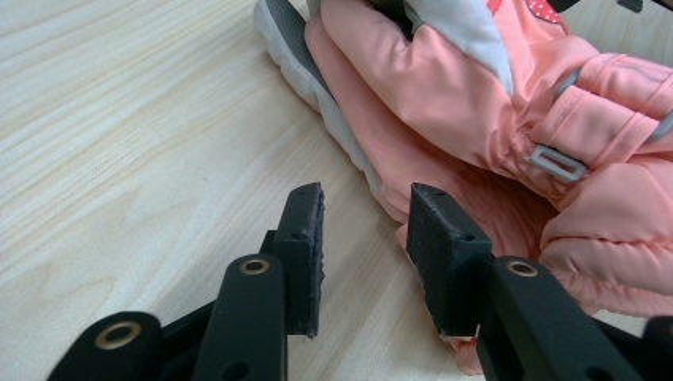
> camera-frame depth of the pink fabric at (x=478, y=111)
0.11 meters
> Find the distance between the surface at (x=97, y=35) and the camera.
0.18 meters
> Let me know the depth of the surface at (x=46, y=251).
0.13 meters
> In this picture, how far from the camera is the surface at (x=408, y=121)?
0.13 meters
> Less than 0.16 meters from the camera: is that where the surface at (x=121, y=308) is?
Yes
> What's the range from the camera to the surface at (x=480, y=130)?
0.11 meters
